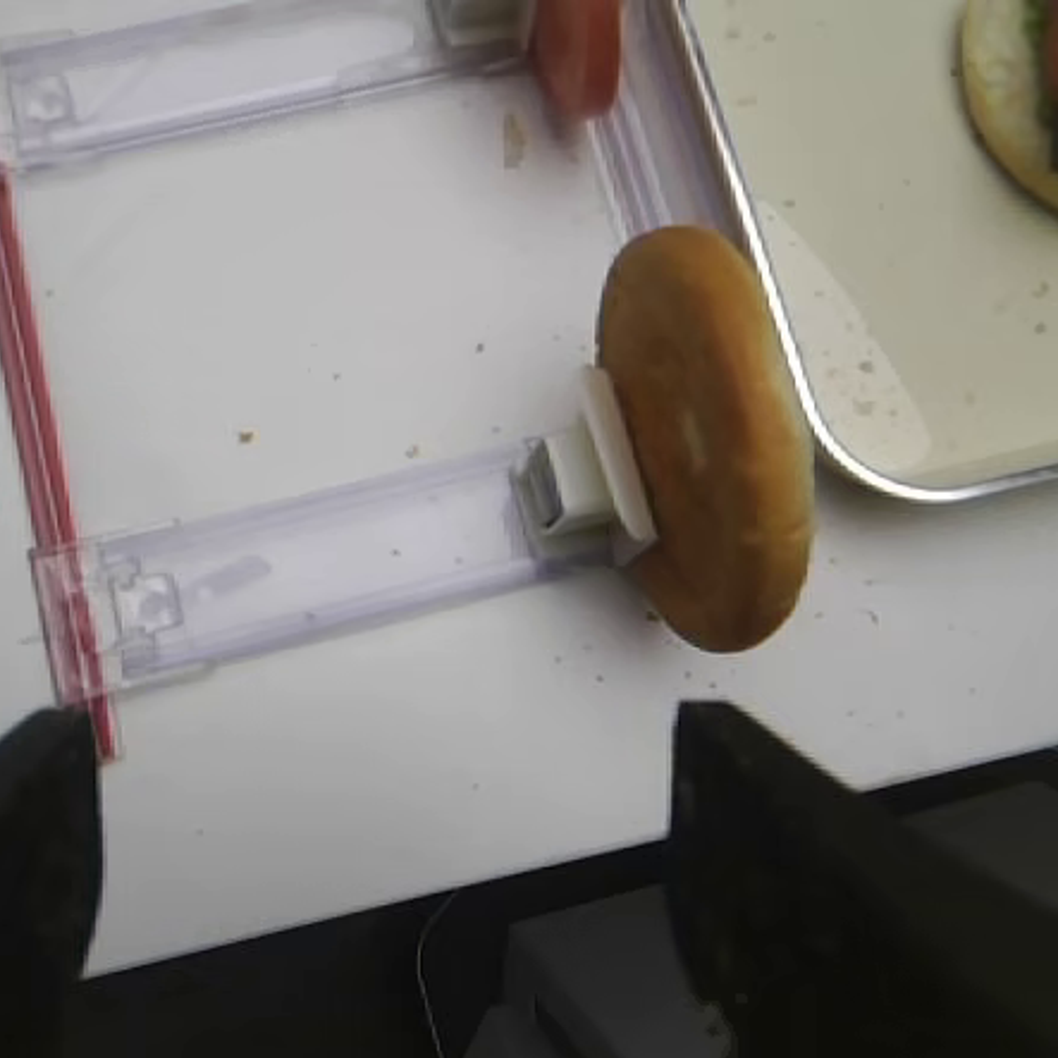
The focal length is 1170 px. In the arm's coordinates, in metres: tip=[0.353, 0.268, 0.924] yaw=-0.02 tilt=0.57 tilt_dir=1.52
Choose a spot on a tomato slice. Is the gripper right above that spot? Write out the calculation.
Tomato slice: pixel (579, 41)
Spot straight below the gripper: (364, 763)
Error right in the image ~ 0.049 m
Error up in the image ~ 0.163 m
Image right, in the arm's axes = (cos(yaw), sin(yaw)) = (cos(-0.02), sin(-0.02)) = (1.000, -0.020)
Image up, in the arm's axes = (-sin(yaw), cos(yaw)) = (0.020, 1.000)
Move = error right * image right + error up * image up = 0.049 * (1.000, -0.020) + 0.163 * (0.020, 1.000) = (0.052, 0.162) m
Target = tip + move = (0.353, 0.268) + (0.052, 0.162) = (0.405, 0.430) m
Distance to move = sqrt(0.052**2 + 0.162**2) = 0.170 m
Lined up (within 0.02 m)? 0.170 >= 0.02, so no
